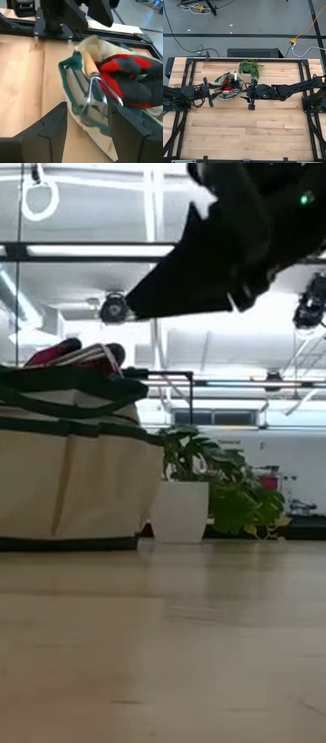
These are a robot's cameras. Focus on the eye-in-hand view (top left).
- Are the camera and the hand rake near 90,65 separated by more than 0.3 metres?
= nope
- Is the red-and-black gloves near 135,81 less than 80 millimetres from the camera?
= nope
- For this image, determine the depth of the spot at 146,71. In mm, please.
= 178
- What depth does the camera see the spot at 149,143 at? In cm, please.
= 5.8
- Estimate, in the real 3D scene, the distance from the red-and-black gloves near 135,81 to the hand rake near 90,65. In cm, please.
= 5.6
